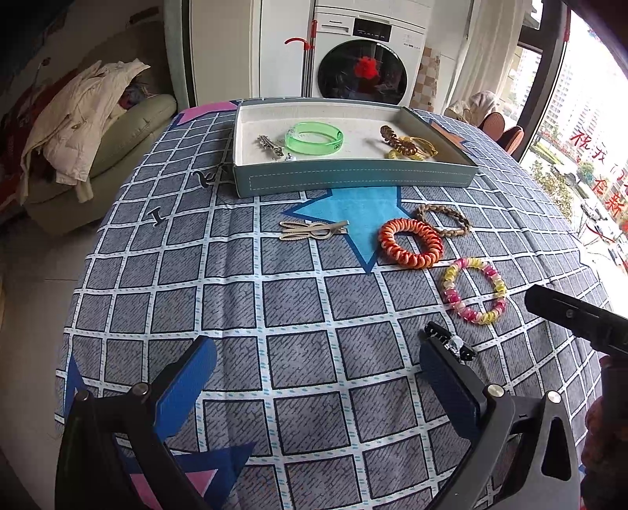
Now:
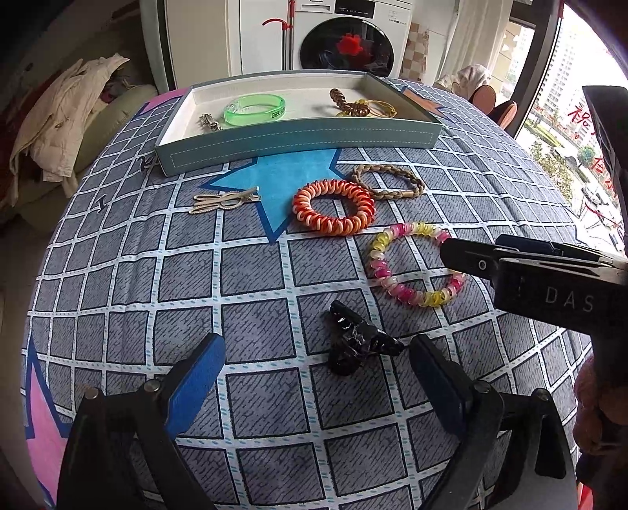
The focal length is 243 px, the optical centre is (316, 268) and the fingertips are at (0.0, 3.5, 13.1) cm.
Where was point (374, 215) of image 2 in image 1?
[442, 252]
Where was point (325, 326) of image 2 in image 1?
[420, 342]
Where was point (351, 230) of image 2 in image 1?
[429, 264]
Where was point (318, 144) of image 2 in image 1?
[382, 181]
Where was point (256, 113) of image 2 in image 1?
[319, 143]
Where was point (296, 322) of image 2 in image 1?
[401, 340]
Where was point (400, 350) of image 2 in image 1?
[472, 356]
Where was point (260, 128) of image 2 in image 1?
[335, 163]
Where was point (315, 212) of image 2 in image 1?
[402, 249]
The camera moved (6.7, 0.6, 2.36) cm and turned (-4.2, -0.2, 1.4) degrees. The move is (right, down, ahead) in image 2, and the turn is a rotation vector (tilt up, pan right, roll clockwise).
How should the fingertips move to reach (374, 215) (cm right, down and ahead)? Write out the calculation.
In image 1: (442, 252)
Lens distortion: too large to triangulate
Estimated depth ≈ 16.0 cm
Right of the camera = (x − centre x) × depth / focal length = (374 − 316) × 16.0 / 243 = 3.8 cm
Down from the camera = (y − centre y) × depth / focal length = (215 − 268) × 16.0 / 243 = -3.5 cm
From the fingertips = (right, down, depth) − fingertips = (3.8, -3.5, 16.0) − (0.0, 3.5, 13.1) = (3.8, -7.0, 2.9) cm
Between the fingers? no
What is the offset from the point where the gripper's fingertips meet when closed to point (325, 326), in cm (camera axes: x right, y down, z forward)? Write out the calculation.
In image 1: (420, 342)
Lens distortion: too large to triangulate
Estimated depth ≈ 12.5 cm
Right of the camera = (x − centre x) × depth / focal length = (325 − 316) × 12.5 / 243 = 0.5 cm
Down from the camera = (y − centre y) × depth / focal length = (326 − 268) × 12.5 / 243 = 3.0 cm
From the fingertips = (right, down, depth) − fingertips = (0.5, 3.0, 12.5) − (0.0, 3.5, 13.1) = (0.5, -0.5, -0.6) cm
Between the fingers? yes
